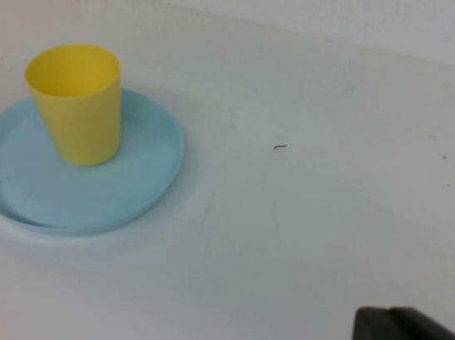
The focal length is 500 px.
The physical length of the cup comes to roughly 0.101 metres.
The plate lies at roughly 0.447 metres from the camera.
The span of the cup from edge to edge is 0.068 metres.
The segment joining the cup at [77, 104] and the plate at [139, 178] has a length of 0.091 metres.
